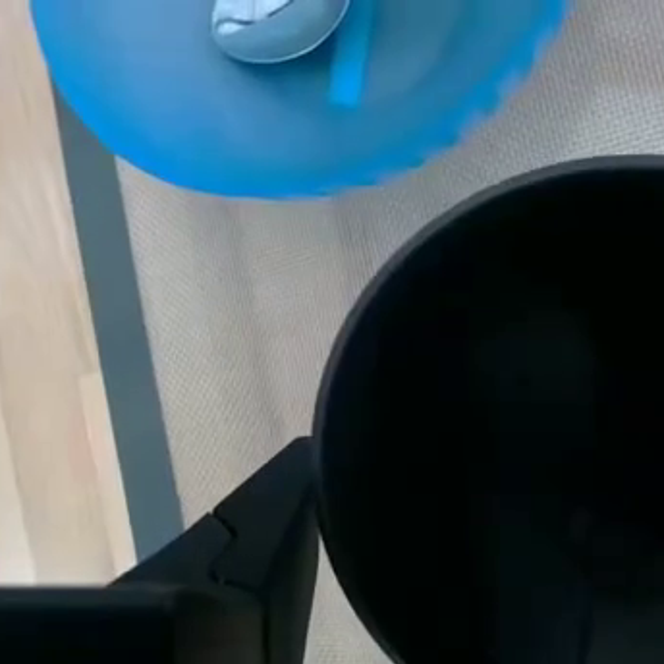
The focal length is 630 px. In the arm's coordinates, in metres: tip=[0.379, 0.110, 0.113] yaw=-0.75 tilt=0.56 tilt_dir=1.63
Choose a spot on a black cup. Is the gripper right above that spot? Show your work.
Black cup: pixel (626, 396)
Going straight down, the gripper lands at: (484, 411)
Offset right in the image ≈ 0.041 m
Offset up in the image ≈ 0.009 m
Image right, in the arm's axes = (cos(yaw), sin(yaw)) = (cos(-0.75), sin(-0.75)) = (0.732, -0.682)
Image up, in the arm's axes = (-sin(yaw), cos(yaw)) = (0.682, 0.732)
Move = offset right · image right + offset up · image up = 0.041 · (0.732, -0.682) + 0.009 · (0.682, 0.732) = (0.036, -0.021) m
Target = tip + move = (0.379, 0.110) + (0.036, -0.021) = (0.415, 0.089) m
Distance to move = √(0.036² + (-0.021)²) = 0.042 m
Lined up (within 0.02 m)? 0.042 ≥ 0.02, so no
